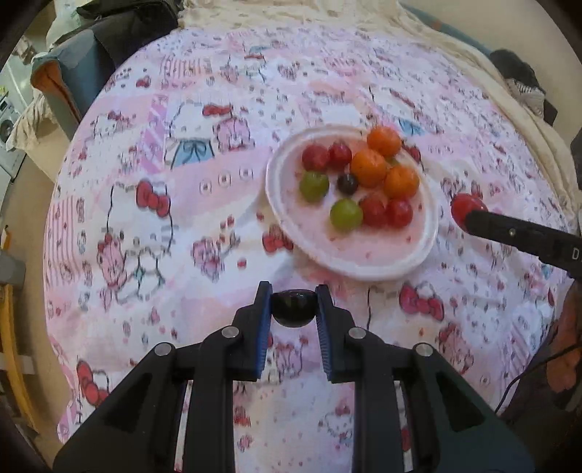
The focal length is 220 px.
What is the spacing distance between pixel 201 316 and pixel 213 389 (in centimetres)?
11.9

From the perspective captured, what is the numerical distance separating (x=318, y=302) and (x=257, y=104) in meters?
0.28

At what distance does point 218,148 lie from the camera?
0.23m

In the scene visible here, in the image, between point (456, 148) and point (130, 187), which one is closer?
point (130, 187)

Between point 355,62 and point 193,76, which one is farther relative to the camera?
point 355,62

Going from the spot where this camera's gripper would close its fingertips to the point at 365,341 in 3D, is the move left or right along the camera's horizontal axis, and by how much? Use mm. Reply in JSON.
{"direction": "right", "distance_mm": 27}

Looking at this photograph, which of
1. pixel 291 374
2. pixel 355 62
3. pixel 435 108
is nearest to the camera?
pixel 291 374

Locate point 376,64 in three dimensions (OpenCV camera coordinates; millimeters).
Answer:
(195, -390, 381)

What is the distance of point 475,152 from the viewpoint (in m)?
0.28

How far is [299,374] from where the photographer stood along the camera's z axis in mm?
156

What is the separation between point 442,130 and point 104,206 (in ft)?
1.65

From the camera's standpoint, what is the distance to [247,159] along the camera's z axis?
0.749 feet

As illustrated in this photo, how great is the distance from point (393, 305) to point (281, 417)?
145 millimetres

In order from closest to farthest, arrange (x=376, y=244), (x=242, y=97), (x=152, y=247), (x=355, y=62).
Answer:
(x=152, y=247), (x=376, y=244), (x=242, y=97), (x=355, y=62)

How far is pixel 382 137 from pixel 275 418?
11.91 inches

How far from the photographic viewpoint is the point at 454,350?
0.525ft

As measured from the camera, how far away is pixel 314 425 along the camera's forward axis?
0.416 ft

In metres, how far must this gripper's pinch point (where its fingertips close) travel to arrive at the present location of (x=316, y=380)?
0.09

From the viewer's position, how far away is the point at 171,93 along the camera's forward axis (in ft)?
0.86

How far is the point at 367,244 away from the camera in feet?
0.72

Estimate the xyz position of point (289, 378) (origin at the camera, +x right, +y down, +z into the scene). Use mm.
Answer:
(-2, 116, 153)

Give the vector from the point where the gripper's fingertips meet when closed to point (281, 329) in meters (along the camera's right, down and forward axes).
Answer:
(-0.009, 0.044, 0.042)

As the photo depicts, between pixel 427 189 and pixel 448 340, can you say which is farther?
pixel 427 189

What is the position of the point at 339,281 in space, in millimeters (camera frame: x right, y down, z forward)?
(43, 43, 198)

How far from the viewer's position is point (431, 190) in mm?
233

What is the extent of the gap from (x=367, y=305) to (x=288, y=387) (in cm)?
10.2

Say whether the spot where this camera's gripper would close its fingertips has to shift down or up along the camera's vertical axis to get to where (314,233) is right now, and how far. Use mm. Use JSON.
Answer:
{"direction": "up", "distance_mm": 35}
